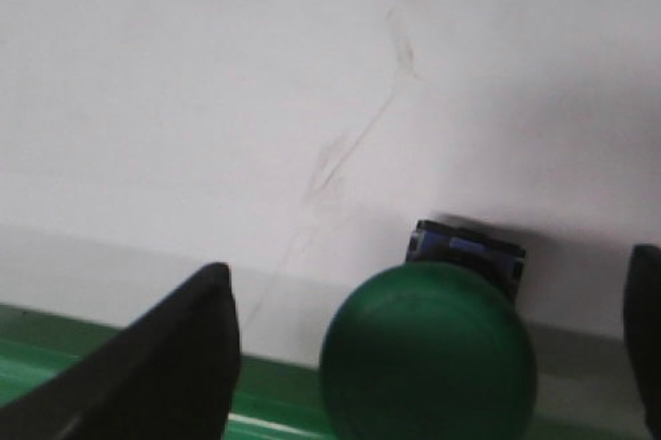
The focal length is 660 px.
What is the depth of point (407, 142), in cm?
19.7
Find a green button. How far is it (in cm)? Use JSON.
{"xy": [430, 361], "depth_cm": 11.7}
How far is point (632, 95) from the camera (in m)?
0.191
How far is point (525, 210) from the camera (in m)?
0.192
